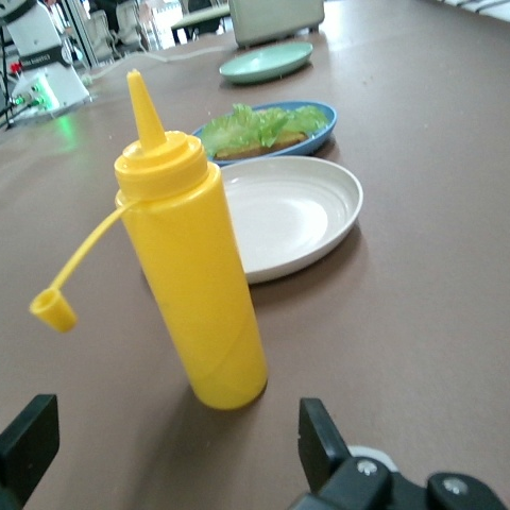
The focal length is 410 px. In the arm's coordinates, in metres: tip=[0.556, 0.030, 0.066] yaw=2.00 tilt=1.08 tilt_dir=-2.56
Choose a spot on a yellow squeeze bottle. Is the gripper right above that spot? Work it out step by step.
Yellow squeeze bottle: at (191, 292)
Where the gripper would land: (224, 482)
Error right in the picture ≈ 0.010 m, after correcting for the viewing angle (in raw pixels, the point is left of the landing spot)
Error up in the picture ≈ 0.041 m
Picture right, in the arm's axes = (cos(yaw), sin(yaw)) = (cos(2.00), sin(2.00)) = (-0.416, 0.909)
Picture up, in the arm's axes = (-sin(yaw), cos(yaw)) = (-0.909, -0.416)
Move = error right × picture right + error up × picture up = 0.010 × (-0.416, 0.909) + 0.041 × (-0.909, -0.416) = (-0.041, -0.008) m
New position = tip + move = (0.556, 0.030) + (-0.041, -0.008) = (0.515, 0.022) m
Length of the move = √((-0.041)² + (-0.008)²) = 0.042 m
Lined up (within 0.02 m)? 0.042 ≥ 0.02, so no
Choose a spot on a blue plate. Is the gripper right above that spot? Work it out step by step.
Blue plate: at (323, 135)
Where the gripper would land: (224, 482)
Error right in the picture ≈ 0.133 m
Error up in the picture ≈ 0.356 m
Picture right, in the arm's axes = (cos(yaw), sin(yaw)) = (cos(2.00), sin(2.00)) = (-0.416, 0.909)
Picture up, in the arm's axes = (-sin(yaw), cos(yaw)) = (-0.909, -0.416)
Move = error right × picture right + error up × picture up = 0.133 × (-0.416, 0.909) + 0.356 × (-0.909, -0.416) = (-0.379, -0.027) m
New position = tip + move = (0.556, 0.030) + (-0.379, -0.027) = (0.177, 0.003) m
Length of the move = √((-0.379)² + (-0.027)²) = 0.380 m
Lined up (within 0.02 m)? 0.380 ≥ 0.02, so no
